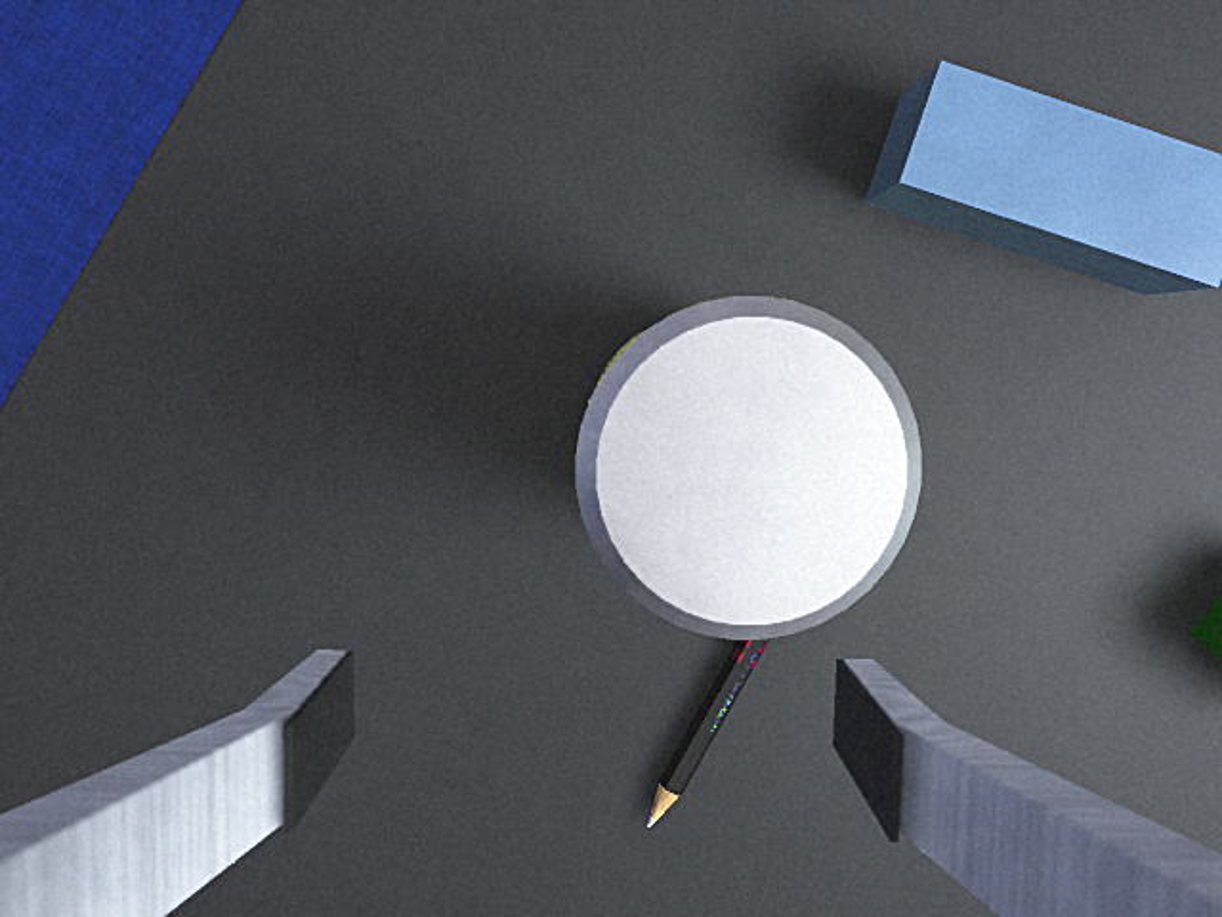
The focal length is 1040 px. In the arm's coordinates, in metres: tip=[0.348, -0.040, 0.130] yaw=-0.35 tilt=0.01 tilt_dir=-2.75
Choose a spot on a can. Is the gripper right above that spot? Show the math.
Can: pixel (747, 467)
Where the gripper would land: (604, 520)
Offset right in the picture ≈ 0.027 m
Offset up in the picture ≈ 0.031 m
Picture right, in the arm's axes = (cos(yaw), sin(yaw)) = (cos(-0.35), sin(-0.35)) = (0.939, -0.343)
Picture up, in the arm's axes = (-sin(yaw), cos(yaw)) = (0.343, 0.939)
Move = offset right · picture right + offset up · picture up = 0.027 · (0.939, -0.343) + 0.031 · (0.343, 0.939) = (0.036, 0.020) m
Target = tip + move = (0.348, -0.040) + (0.036, 0.020) = (0.384, -0.020) m
Distance to move = √(0.036² + 0.020²) = 0.041 m
Lined up (within 0.02 m)? 0.041 ≥ 0.02, so no
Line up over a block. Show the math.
Block: pixel (1053, 182)
Where the gripper would land: (604, 520)
Offset right in the picture ≈ 0.115 m
Offset up in the picture ≈ 0.098 m
Picture right, in the arm's axes = (cos(yaw), sin(yaw)) = (cos(-0.35), sin(-0.35)) = (0.939, -0.343)
Picture up, in the arm's axes = (-sin(yaw), cos(yaw)) = (0.343, 0.939)
Move = offset right · picture right + offset up · picture up = 0.115 · (0.939, -0.343) + 0.098 · (0.343, 0.939) = (0.142, 0.053) m
Target = tip + move = (0.348, -0.040) + (0.142, 0.053) = (0.490, 0.013) m
Distance to move = √(0.142² + 0.053²) = 0.152 m
Lined up before moving (within 0.02 m)? 0.152 ≥ 0.02, so no
